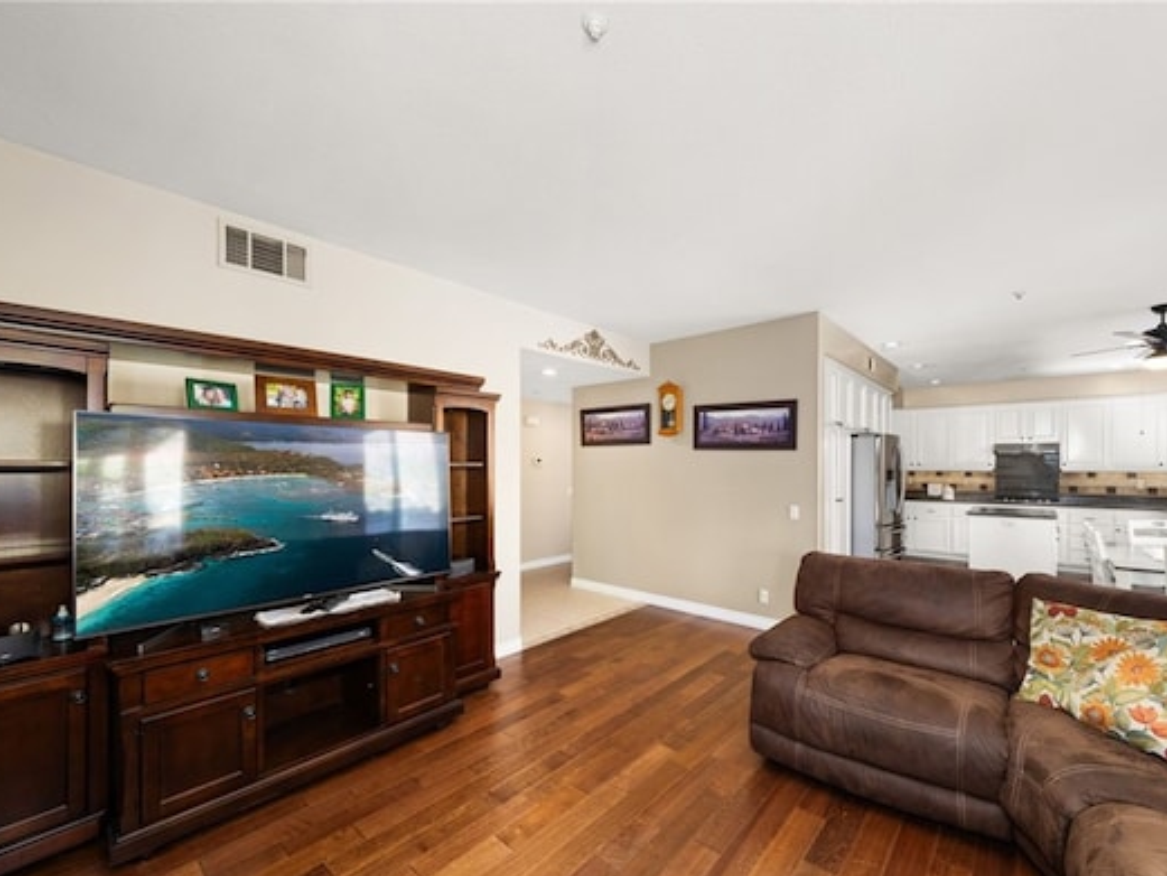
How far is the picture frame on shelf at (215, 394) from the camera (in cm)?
227.3
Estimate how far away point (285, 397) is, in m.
2.473
